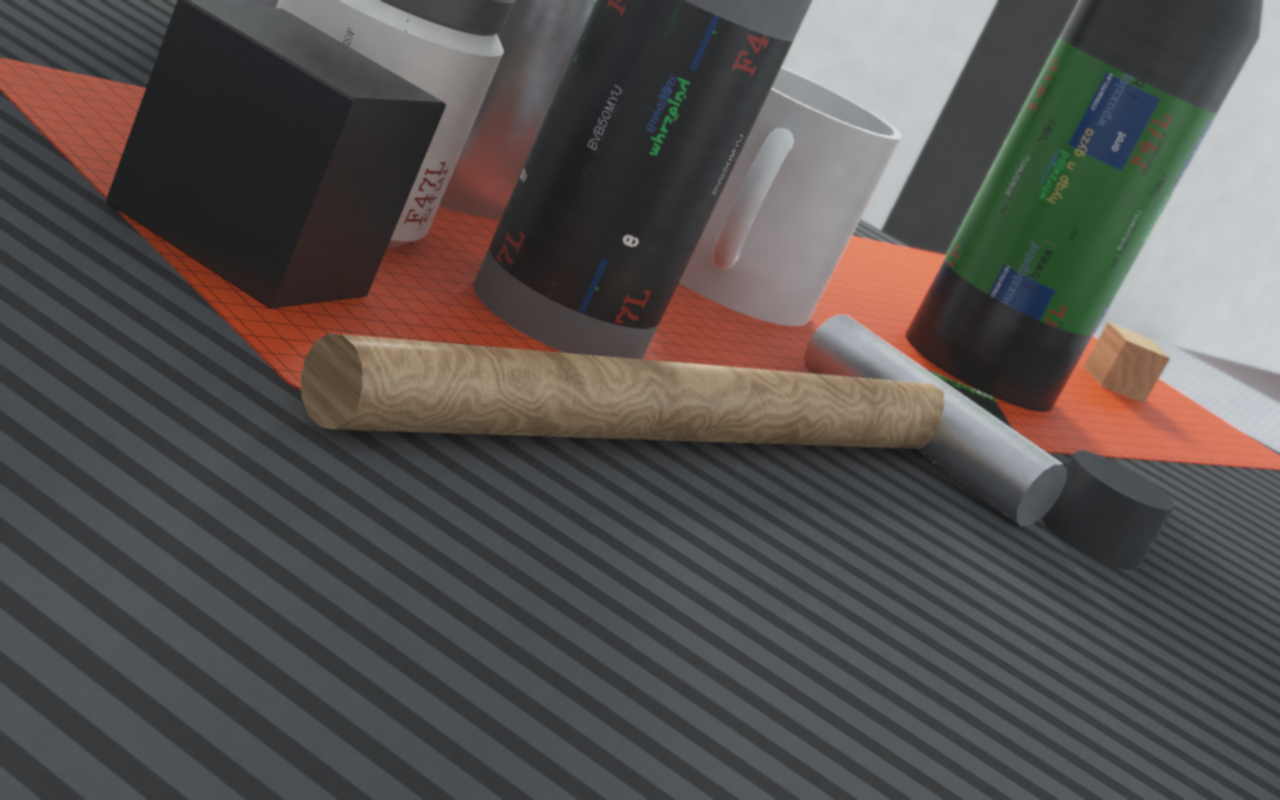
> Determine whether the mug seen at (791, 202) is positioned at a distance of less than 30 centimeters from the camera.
nope
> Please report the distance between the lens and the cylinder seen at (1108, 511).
approx. 66.6 centimeters
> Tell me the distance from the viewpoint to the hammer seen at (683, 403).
approx. 56.5 centimeters
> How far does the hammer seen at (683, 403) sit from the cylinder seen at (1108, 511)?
approx. 19.0 centimeters
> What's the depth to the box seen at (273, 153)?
approx. 53.3 centimeters
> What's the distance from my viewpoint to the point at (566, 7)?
approx. 69.6 centimeters
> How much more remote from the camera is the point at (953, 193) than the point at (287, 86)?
approx. 243.3 centimeters
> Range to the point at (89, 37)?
approx. 72.1 centimeters
